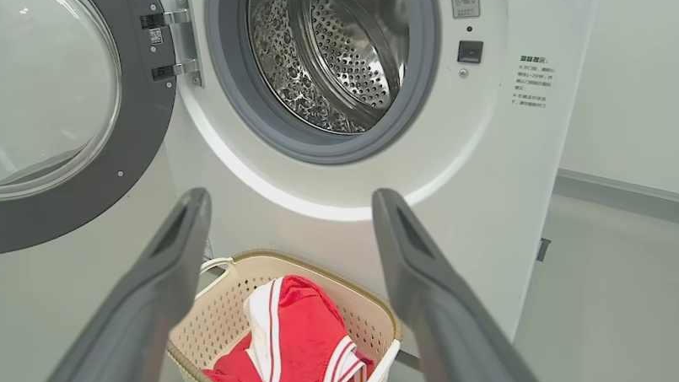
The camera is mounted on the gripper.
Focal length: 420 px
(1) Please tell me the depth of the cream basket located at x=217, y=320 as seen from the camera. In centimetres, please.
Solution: 59.5
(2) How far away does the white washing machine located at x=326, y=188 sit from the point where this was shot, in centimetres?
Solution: 57.2
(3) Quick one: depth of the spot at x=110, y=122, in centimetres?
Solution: 51.4
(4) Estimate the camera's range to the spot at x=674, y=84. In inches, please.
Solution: 32.8
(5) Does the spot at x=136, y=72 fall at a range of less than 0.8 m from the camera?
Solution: Yes.
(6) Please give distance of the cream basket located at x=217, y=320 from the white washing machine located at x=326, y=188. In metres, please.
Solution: 0.258
